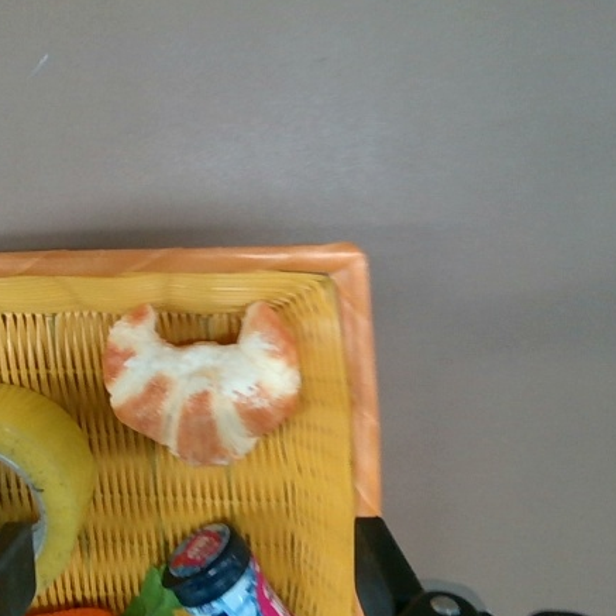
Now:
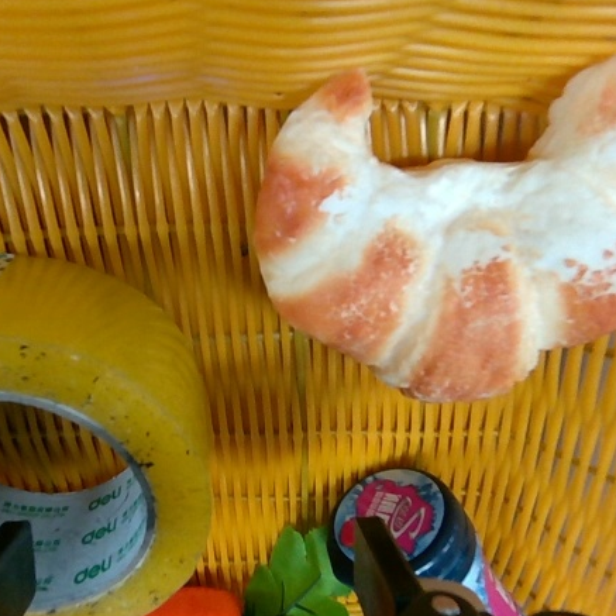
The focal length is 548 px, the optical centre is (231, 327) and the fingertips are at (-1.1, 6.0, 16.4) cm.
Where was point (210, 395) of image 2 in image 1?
[98, 468]
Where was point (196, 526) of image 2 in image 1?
[68, 531]
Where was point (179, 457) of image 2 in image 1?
[57, 487]
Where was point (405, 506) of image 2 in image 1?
[209, 542]
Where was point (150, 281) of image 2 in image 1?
[64, 399]
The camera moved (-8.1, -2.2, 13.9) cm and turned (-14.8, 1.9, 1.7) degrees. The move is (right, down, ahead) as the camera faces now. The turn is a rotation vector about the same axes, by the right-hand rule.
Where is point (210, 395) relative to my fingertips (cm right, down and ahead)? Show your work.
Match in image 1: (98, 468)
Lens distortion: small
Without the rotation = (98, 468) rotated by (14.8, -1.9, -1.7) degrees = (85, 328)
Shift in x = 85 - 210 = -125 px
Pixels from centre = 85 - 231 = -146 px
Depth = (focal length * move right - pixels from centre * move ahead) / shift = (548 * (-8.1) - (-146) * 13.9) / (-125) = (-4438.8 - (-2029.4)) / (-125) = -2409.4 / (-125) = 19.3 cm
Right of the camera = (x - centre x) * depth / focal length = (210 - 231) * 19.3 / 548 = -0.7 cm
Down from the camera = (y - centre y) * depth / focal length = (395 - 327) * 19.3 / 548 = 2.4 cm
From the fingertips = (right, down, depth) - fingertips = (-0.7, 2.4, 19.3) - (-1.1, 6.0, 16.4) = (0.4, -3.6, 2.9) cm
Between the fingers? no
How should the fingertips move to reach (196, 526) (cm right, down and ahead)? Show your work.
Match in image 1: (68, 531)
Lens distortion: small
Without the rotation = (68, 531) rotated by (14.8, -1.9, -1.7) degrees = (62, 387)
Shift in y = 387 - 526 = -139 px
Pixels from centre = 387 - 327 = 60 px
Depth = (focal length * move down - pixels from centre * move ahead) / shift = (548 * (-2.2) - 60 * 13.9) / (-139) = (-1205.6 - 834) / (-139) = -2039.6 / (-139) = 14.7 cm
Right of the camera = (x - centre x) * depth / focal length = (196 - 231) * 14.7 / 548 = -0.9 cm
Down from the camera = (y - centre y) * depth / focal length = (526 - 327) * 14.7 / 548 = 5.3 cm
From the fingertips = (right, down, depth) - fingertips = (-0.9, 5.3, 14.7) - (-1.1, 6.0, 16.4) = (0.2, -0.7, -1.7) cm
Between the fingers? yes
